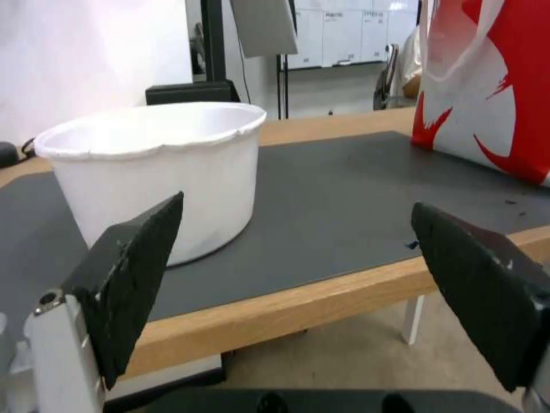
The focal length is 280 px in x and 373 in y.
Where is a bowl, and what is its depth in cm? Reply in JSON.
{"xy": [155, 167], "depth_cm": 22.7}
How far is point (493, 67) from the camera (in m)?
0.36
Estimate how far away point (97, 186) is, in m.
0.23
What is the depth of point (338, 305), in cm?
24.8
